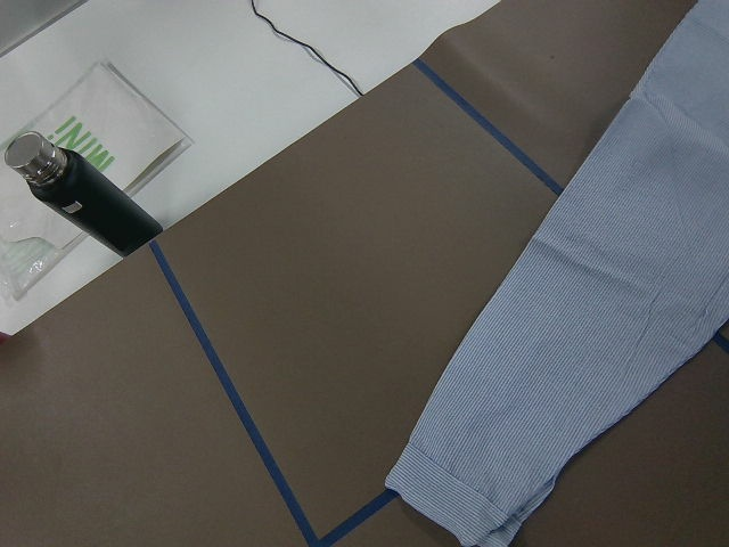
How distant is point column 346, row 153 from point column 212, row 490, in centimeters? Tell me briefly.
Answer: A string stretched from point column 212, row 490 to point column 346, row 153 would measure 39.7cm.
Point column 346, row 153 is how far from the camera, in centimeters? Tell me briefly.
Answer: The camera sees point column 346, row 153 at a depth of 63.8cm.
What is the depth value of point column 382, row 525, in centimeters? Tell me briefly.
Answer: Relative to the camera, point column 382, row 525 sits at a depth of 46.9cm.
Please estimate how far point column 382, row 525 lies from point column 717, row 24. Give it in centimeters. Tell me briefly.
Answer: Taking depth into account, point column 382, row 525 and point column 717, row 24 are 65.2cm apart.
